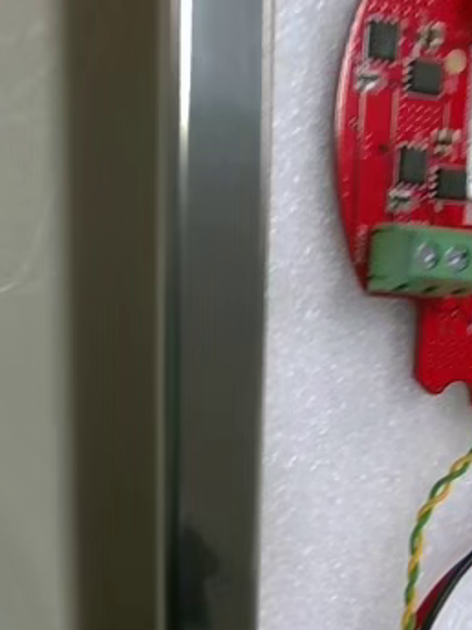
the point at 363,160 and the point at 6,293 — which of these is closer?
the point at 6,293

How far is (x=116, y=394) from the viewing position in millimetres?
108

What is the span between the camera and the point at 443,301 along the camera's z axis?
13.1 centimetres

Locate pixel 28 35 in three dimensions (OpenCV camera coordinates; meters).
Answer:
(-0.027, -0.036, 0.101)

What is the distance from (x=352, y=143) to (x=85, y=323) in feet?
0.17

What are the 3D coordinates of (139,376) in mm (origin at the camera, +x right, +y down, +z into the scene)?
(-15, 9, 110)

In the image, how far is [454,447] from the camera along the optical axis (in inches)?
5.43

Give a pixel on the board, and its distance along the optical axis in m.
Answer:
(429,151), 0.128 m

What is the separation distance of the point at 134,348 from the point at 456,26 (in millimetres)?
78

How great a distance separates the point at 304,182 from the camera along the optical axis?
0.12 metres

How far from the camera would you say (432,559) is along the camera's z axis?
0.14 metres

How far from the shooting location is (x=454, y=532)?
0.14m

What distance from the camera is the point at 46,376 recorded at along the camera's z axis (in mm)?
104

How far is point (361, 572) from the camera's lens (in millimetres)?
130

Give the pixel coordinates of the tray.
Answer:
(214, 206)

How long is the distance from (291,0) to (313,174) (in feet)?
0.08
